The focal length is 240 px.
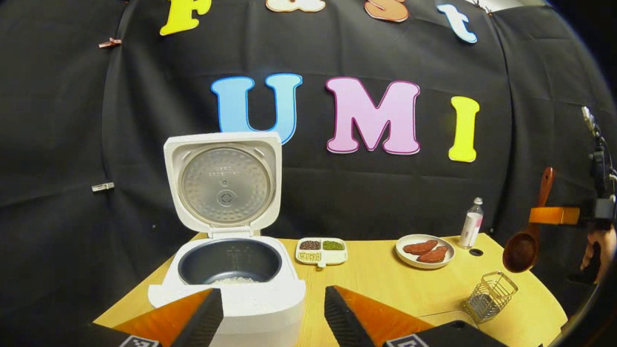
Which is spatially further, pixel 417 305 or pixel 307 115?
pixel 307 115

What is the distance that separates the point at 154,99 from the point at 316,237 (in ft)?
2.87

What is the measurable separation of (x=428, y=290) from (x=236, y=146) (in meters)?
0.59

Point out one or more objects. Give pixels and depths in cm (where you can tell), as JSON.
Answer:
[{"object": "wire chopstick holder", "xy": [488, 295]}, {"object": "little white rice", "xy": [235, 279], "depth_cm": 47.4}, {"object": "wooden table", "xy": [379, 278], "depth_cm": 54.8}, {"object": "wooden spoon", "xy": [527, 237]}]

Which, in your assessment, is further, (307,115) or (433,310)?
(307,115)

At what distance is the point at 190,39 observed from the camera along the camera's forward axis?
0.70 metres

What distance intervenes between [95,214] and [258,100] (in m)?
0.83

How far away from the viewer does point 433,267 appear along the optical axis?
568 mm

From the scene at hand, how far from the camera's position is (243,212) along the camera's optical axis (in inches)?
19.69

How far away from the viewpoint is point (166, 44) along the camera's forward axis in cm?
69.7

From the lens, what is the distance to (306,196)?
0.84 meters

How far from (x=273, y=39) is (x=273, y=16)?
12.7cm

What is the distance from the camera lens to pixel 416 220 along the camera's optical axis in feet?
2.76

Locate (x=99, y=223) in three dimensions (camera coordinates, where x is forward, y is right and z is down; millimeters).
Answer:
(665, -843, 225)

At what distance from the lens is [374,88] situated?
2.525ft

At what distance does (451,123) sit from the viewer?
0.76m

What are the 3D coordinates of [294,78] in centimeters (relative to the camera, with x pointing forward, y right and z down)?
(76.8, -3.9, -38.0)

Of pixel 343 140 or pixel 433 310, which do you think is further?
pixel 343 140
